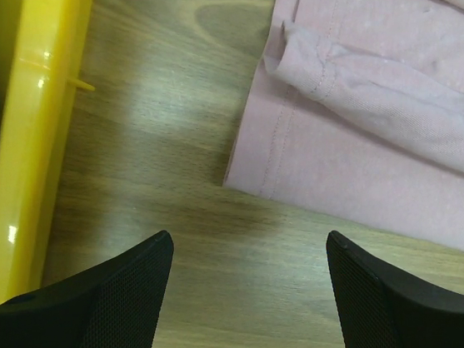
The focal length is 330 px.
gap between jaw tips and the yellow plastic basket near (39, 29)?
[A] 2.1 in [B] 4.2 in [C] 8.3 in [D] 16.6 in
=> B
